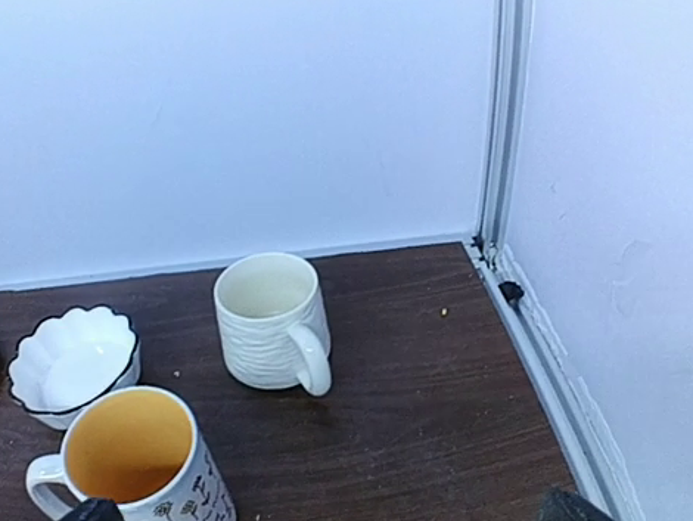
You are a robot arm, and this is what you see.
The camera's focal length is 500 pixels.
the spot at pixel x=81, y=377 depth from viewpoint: 42.9cm.
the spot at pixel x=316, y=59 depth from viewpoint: 49.6cm.
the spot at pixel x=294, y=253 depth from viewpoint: 61.8cm.
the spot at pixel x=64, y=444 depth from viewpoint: 25.4cm.
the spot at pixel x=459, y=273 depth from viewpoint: 56.3cm.
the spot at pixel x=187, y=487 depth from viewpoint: 25.3cm.
